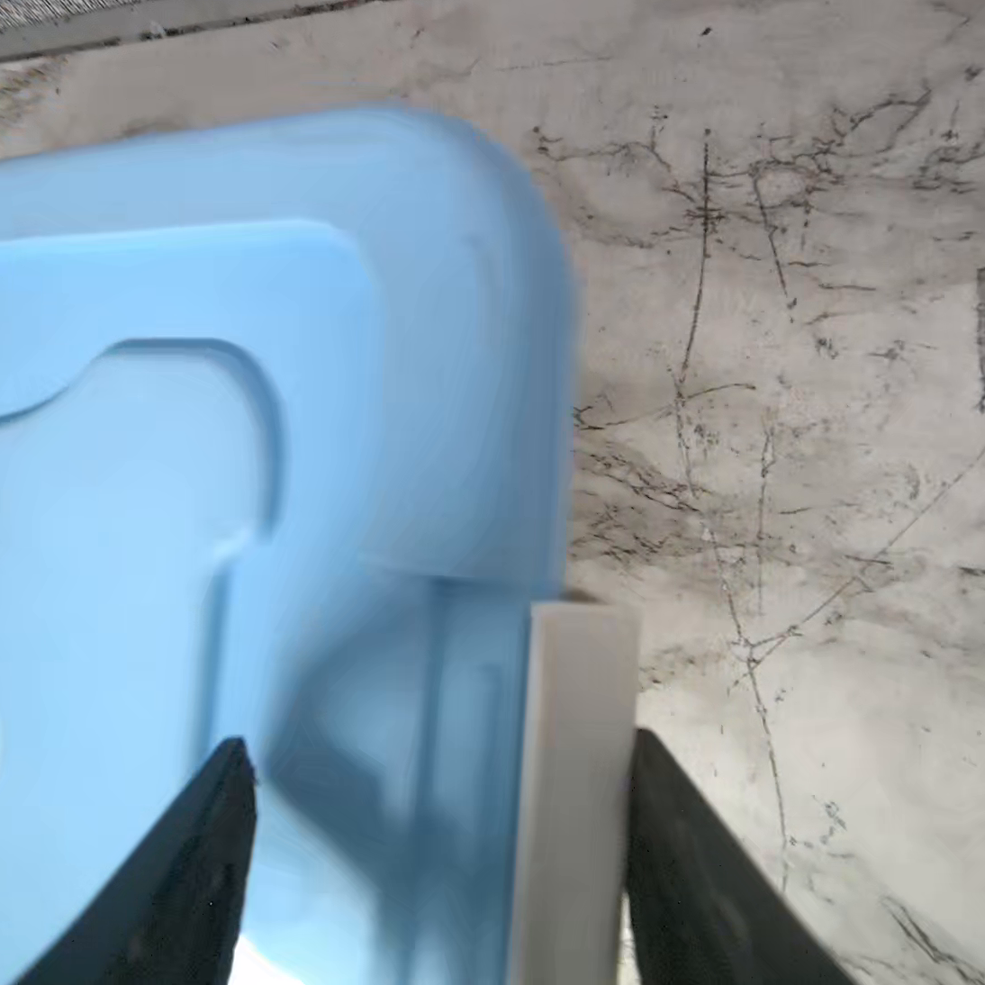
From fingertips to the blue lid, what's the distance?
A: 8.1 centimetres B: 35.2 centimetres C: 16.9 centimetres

A

